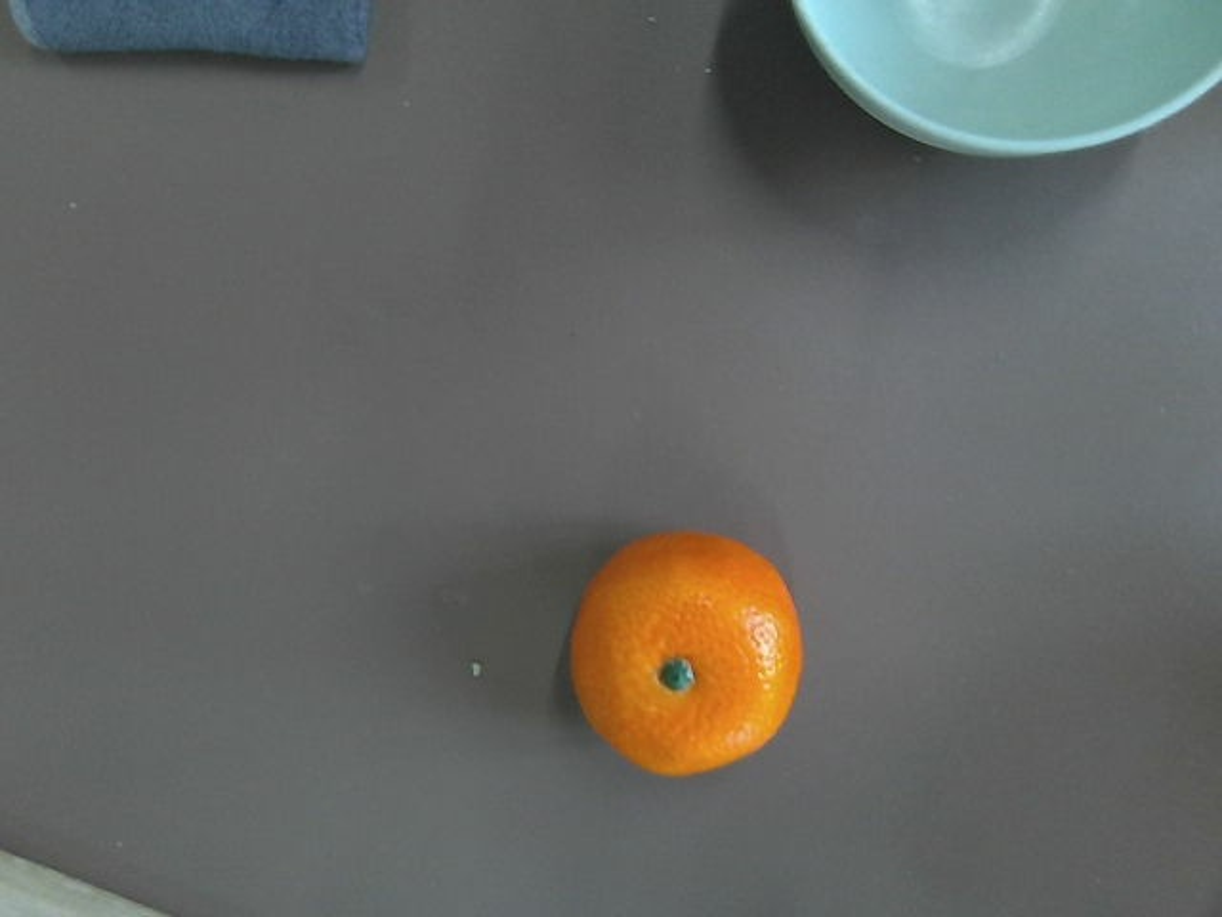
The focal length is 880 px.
Query: Jaw opening for the orange? Tell me briefly.
Result: I'd estimate 6.7 centimetres.
